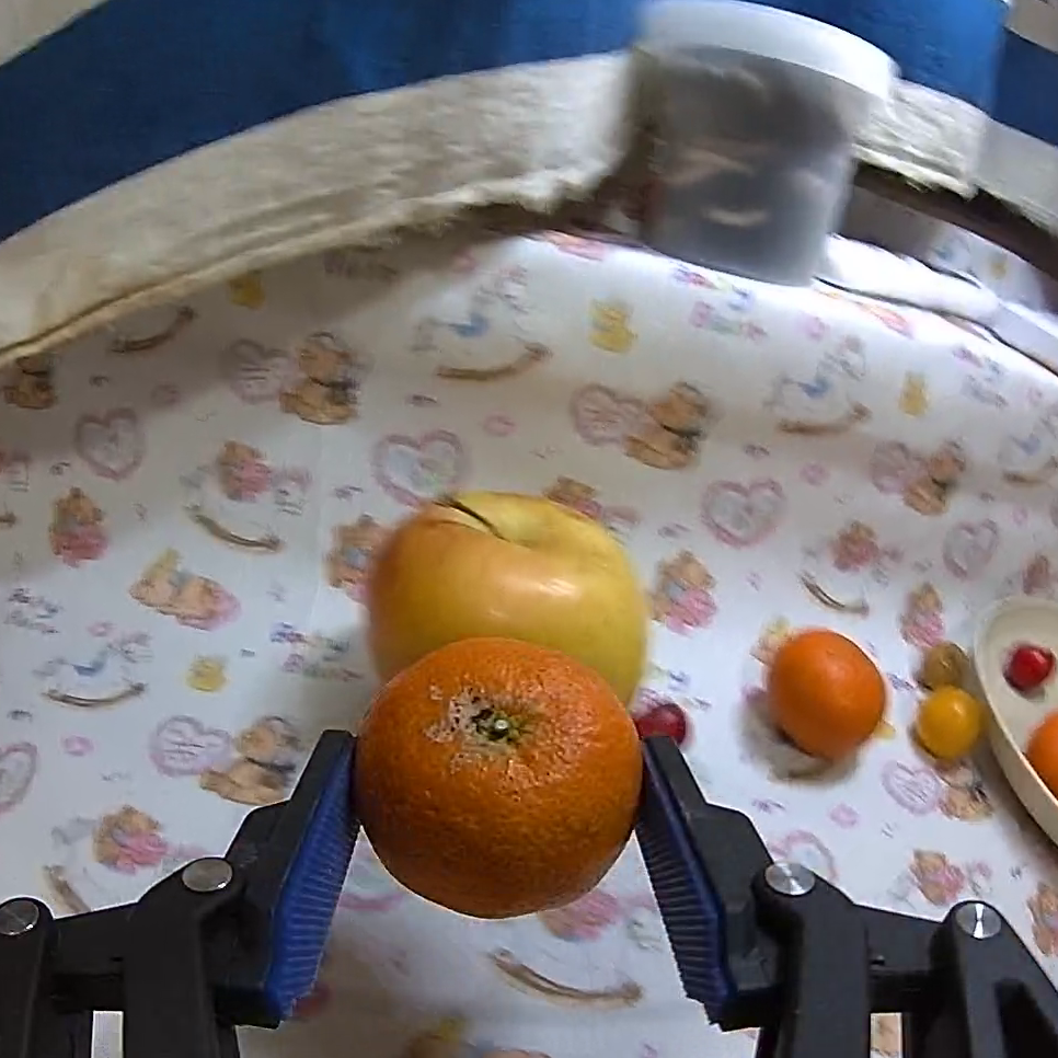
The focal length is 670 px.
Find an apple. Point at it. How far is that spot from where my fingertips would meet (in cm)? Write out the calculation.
Where the fingertips would meet: pixel (488, 749), depth ≈ 13.1 cm
Apple: pixel (484, 561), depth ≈ 18.2 cm
Ahead = object depth − fingertip depth = 18.2 − 13.1 = 5.1 cm
Right of the fingertips ≈ -0.1 cm
Down from the fingertips ≈ -3.8 cm
Straight-line distance = √(ahead² + right² + down²) = √(5.1² + (-0.1)² + (-3.8)²) = 6.4 cm
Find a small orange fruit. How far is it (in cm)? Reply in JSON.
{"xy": [1056, 754], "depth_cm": 18.4}
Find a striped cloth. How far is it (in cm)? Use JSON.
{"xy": [424, 32], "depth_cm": 14.8}
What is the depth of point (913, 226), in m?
0.294
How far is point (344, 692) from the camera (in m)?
0.234
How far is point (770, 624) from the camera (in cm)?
28.0
